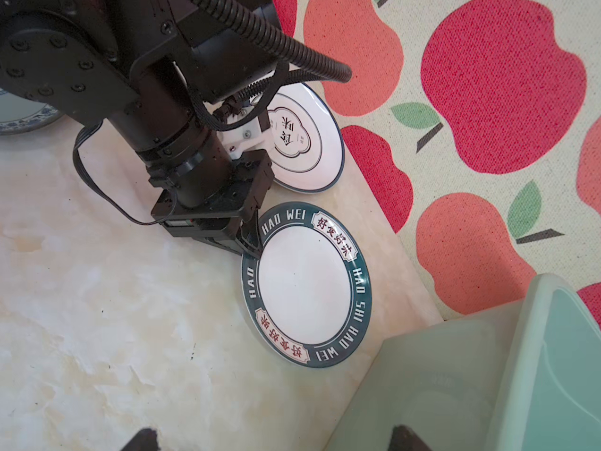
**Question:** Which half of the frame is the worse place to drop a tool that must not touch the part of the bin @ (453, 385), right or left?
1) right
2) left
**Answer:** 1) right

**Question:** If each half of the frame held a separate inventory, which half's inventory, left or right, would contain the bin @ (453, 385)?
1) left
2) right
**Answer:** 2) right

